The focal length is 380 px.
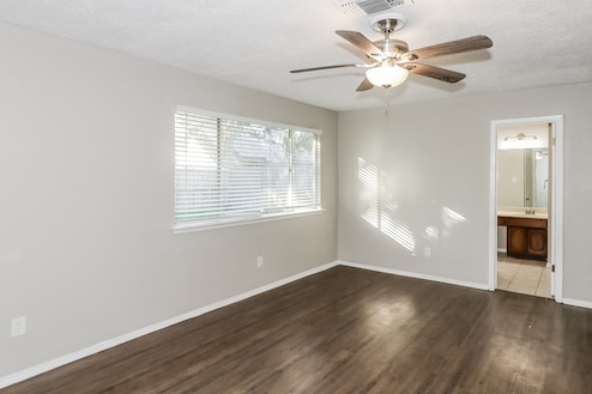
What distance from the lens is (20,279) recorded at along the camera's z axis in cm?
278

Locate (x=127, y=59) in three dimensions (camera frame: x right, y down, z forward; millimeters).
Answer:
(-1443, -1191, 3286)

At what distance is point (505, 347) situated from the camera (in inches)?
124

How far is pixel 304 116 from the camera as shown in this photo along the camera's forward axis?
5.26 m

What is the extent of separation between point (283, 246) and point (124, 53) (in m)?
2.87

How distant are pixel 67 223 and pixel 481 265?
4.48m

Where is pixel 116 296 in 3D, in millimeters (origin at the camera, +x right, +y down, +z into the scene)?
(-1501, 830, 3317)

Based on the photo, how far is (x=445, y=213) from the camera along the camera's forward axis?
4972 millimetres

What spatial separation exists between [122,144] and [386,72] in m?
2.30

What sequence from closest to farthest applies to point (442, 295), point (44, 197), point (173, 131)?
point (44, 197)
point (173, 131)
point (442, 295)

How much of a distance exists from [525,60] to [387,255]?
10.5 feet

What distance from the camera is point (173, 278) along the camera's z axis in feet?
12.3

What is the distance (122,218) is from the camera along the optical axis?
3329 mm

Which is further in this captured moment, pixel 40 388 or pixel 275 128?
pixel 275 128

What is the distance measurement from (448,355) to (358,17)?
264 centimetres

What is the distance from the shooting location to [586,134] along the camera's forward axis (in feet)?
12.9

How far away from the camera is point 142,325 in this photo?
3523mm

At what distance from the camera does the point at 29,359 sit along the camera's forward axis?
285cm

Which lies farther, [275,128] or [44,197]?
[275,128]

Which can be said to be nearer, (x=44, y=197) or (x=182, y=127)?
(x=44, y=197)

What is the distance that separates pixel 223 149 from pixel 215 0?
209 cm

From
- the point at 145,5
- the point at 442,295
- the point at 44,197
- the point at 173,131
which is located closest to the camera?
the point at 145,5

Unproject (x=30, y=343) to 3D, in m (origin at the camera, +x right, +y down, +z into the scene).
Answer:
(-1.88, 1.03, 2.85)
